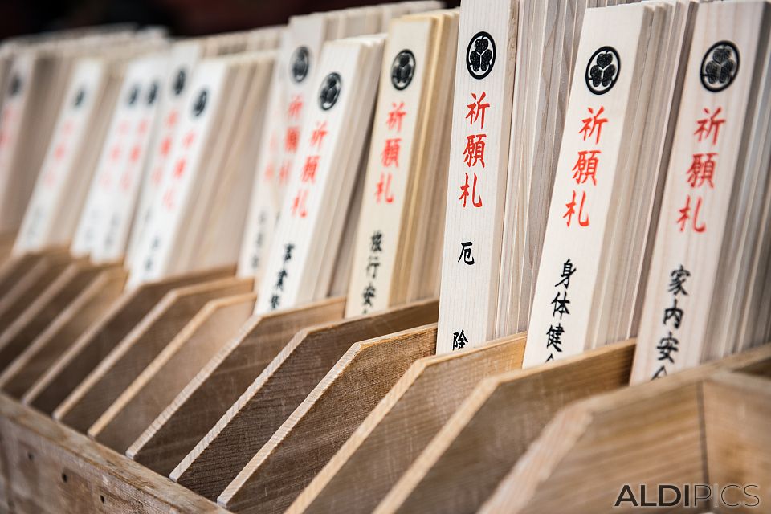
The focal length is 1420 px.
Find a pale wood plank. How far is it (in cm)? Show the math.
Location: (283, 394)
Endpoints: (175, 481), (435, 300)
Apparent size = sqrt((435 - 175)^2 + (481 - 300)^2) = 317 px
Actual size ≈ 16.5 cm
Distance = focal length * actual size / apparent size = 1420 * 16.5 / 317 = 73.9 cm
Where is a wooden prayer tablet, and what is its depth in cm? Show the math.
Location: (404, 165)
Endpoints: (377, 310), (426, 14)
Apparent size = sqrt((426 - 377)^2 + (310 - 14)^2) = 300 px
Actual size ≈ 16.5 cm
Distance = focal length * actual size / apparent size = 1420 * 16.5 / 300 = 78.1 cm
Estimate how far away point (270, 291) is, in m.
0.834
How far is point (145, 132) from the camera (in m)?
1.033
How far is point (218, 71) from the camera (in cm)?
94.4
